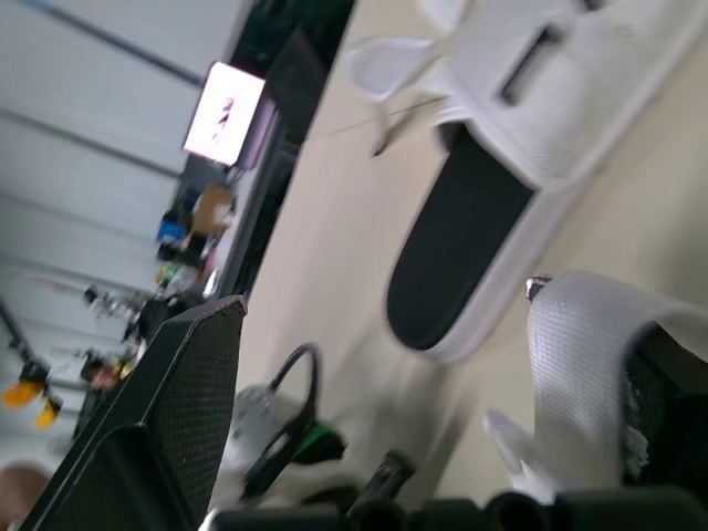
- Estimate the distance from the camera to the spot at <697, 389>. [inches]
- 2.4 inches
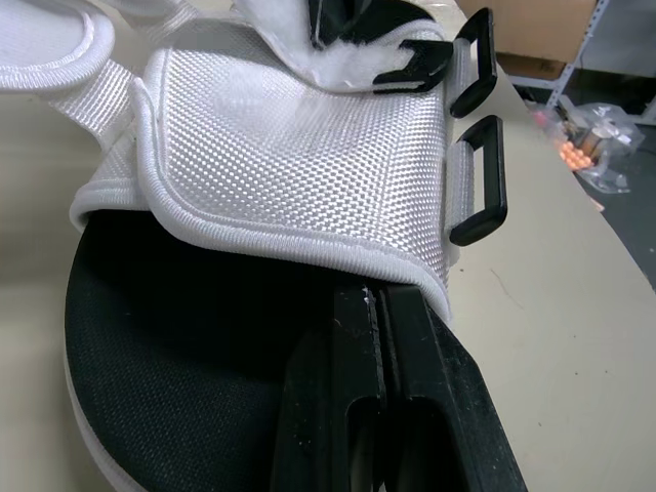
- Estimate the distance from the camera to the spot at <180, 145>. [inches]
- 3.6 inches
